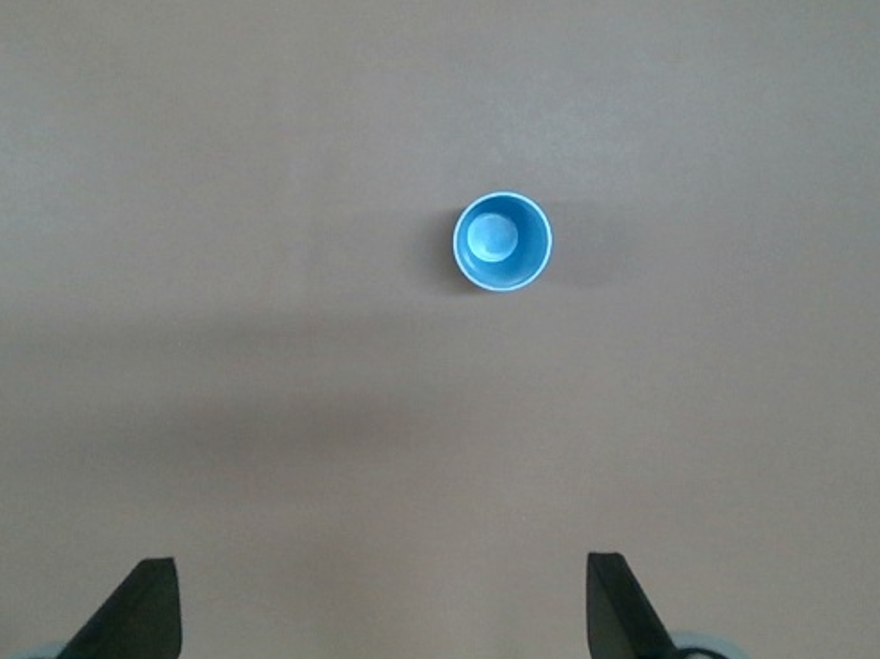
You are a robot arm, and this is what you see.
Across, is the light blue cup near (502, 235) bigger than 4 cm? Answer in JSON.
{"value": true}

